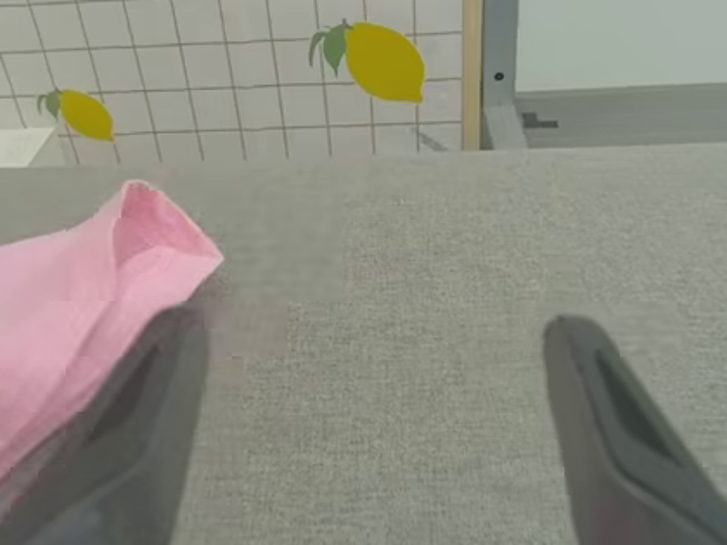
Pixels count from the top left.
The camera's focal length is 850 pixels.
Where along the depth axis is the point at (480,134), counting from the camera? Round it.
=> The point at (480,134) sits about 92 centimetres away.
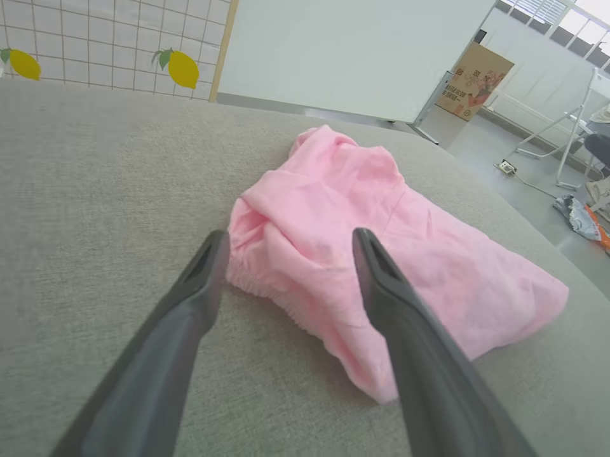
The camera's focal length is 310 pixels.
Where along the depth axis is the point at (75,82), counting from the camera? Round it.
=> The point at (75,82) sits about 65 centimetres away.
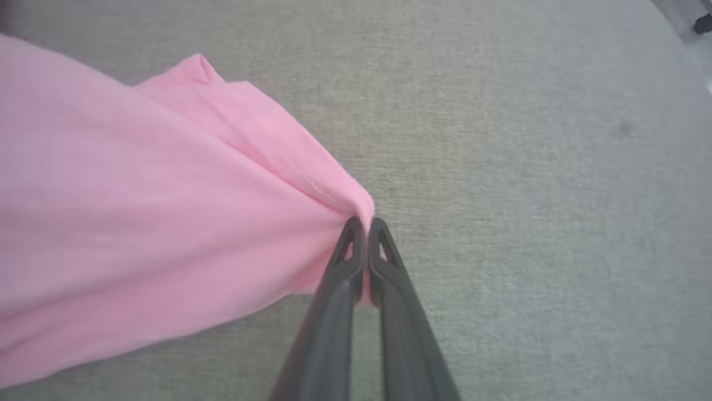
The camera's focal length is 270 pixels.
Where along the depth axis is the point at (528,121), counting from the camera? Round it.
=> The point at (528,121) sits about 15 centimetres away.
